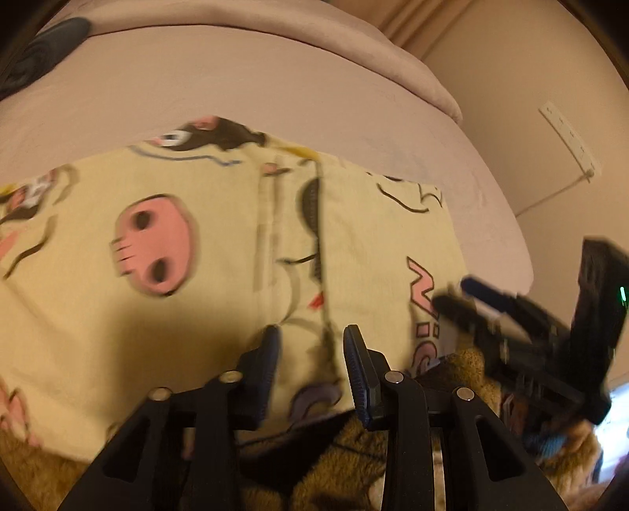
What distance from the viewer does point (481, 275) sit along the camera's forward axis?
0.258m

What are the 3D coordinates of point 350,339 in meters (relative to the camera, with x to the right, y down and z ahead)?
(0.016, 0.030, 0.097)

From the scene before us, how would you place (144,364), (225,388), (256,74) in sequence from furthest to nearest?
(256,74)
(144,364)
(225,388)

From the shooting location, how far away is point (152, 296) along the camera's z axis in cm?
9.8

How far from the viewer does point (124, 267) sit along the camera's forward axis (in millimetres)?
94

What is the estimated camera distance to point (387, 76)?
525 millimetres

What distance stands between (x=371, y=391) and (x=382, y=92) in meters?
0.517

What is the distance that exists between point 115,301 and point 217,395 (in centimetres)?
7.6

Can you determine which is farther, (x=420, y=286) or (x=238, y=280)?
(x=420, y=286)

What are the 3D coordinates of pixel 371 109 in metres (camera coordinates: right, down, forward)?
(0.090, -0.239, 0.303)

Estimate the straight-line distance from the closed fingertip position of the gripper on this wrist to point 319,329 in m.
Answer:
0.004

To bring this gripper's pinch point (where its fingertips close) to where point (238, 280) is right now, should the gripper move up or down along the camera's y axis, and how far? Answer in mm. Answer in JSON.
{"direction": "up", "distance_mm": 28}

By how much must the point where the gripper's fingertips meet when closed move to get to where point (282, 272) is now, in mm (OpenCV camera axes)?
(-16, -32, 2)

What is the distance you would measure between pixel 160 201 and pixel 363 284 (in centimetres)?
13.3

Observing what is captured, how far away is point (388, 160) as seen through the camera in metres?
0.250

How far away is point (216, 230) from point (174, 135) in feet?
0.276

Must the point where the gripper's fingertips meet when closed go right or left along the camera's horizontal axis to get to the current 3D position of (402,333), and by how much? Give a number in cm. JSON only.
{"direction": "right", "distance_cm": 6.4}

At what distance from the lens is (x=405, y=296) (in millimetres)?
166

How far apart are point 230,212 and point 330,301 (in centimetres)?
7.7

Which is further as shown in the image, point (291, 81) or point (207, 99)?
point (291, 81)

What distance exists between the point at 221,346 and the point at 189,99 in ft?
0.723

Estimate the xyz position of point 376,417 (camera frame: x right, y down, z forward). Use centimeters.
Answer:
(2.0, 4.6, 6.1)

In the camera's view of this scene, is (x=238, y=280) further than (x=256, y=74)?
No

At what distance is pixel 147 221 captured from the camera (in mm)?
106

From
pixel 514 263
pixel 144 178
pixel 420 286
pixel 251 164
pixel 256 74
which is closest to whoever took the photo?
pixel 144 178

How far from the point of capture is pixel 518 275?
35.5cm

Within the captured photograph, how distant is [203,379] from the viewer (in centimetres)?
9.7
